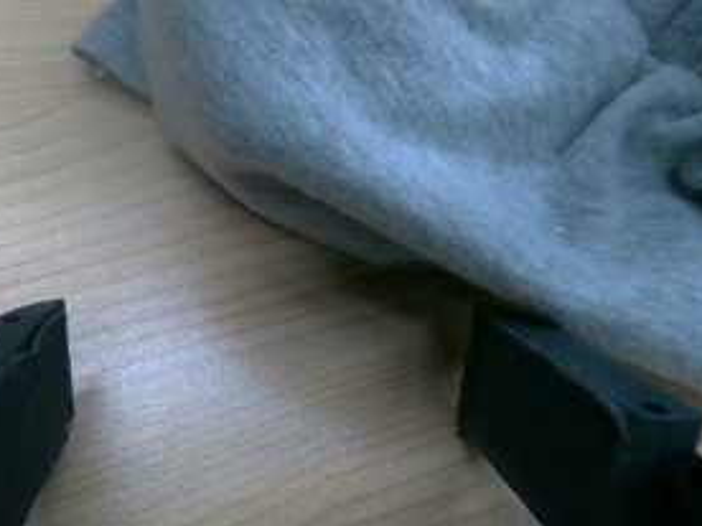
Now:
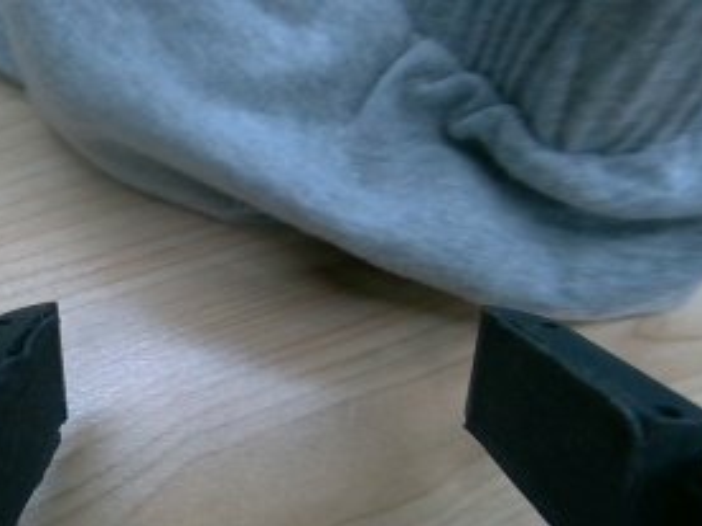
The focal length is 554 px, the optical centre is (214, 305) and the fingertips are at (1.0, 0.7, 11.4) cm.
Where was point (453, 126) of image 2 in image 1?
[694, 173]
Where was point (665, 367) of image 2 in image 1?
out of view
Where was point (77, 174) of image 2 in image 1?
[204, 200]
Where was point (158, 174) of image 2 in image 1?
[307, 209]
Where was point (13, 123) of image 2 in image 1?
[133, 138]
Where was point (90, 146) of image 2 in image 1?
[234, 177]
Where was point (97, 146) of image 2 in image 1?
[244, 177]
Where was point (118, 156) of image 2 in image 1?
[265, 189]
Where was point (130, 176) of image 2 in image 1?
[272, 211]
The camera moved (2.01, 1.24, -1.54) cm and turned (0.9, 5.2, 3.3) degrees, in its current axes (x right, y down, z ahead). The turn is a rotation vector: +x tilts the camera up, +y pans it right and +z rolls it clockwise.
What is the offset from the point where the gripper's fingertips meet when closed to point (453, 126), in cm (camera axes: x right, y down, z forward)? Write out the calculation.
Match in image 1: (694, 173)
Lens distortion: small
Corrected for the turn = (694, 173) rotated by (-0.9, -5.2, -3.3) degrees = (603, 167)
Parallax in x = 603 - 453 = 150 px
Pixels from centre = 603 - 214 = 389 px
Depth = (focal length * move right - pixels from centre * move ahead) / parallax = (554 * 2.01 - 389 * (-1.54)) / 150 = (1113.54 - (-599.06)) / 150 = 1712.6 / 150 = 11.4 cm
Right of the camera = (x - centre x) * depth / focal length = (453 - 214) * 11.4 / 554 = 4.9 cm
Down from the camera = (y - centre y) * depth / focal length = (126 - 305) * 11.4 / 554 = -3.7 cm
From the fingertips = (right, down, depth) - fingertips = (4.9, -3.7, 11.4) - (1.0, 0.7, 11.4) = (3.9, -4.4, 0.0) cm
Would closing now pinch that exact spot? no
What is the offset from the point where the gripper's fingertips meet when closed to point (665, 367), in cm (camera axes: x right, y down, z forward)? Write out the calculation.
Match in image 1: out of view, so can't triangulate
Estimated depth ~ 12.5 cm
Right of the camera = (x - centre x) * depth / focal length = (665 - 214) * 12.5 / 554 = 10.2 cm
Down from the camera = (y - centre y) * depth / focal length = (367 - 305) * 12.5 / 554 = 1.4 cm
From the fingertips = (right, down, depth) - fingertips = (10.2, 1.4, 12.5) - (1.0, 0.7, 11.4) = (9.2, 0.7, 1.1) cm
Would closing now pinch that exact spot? no
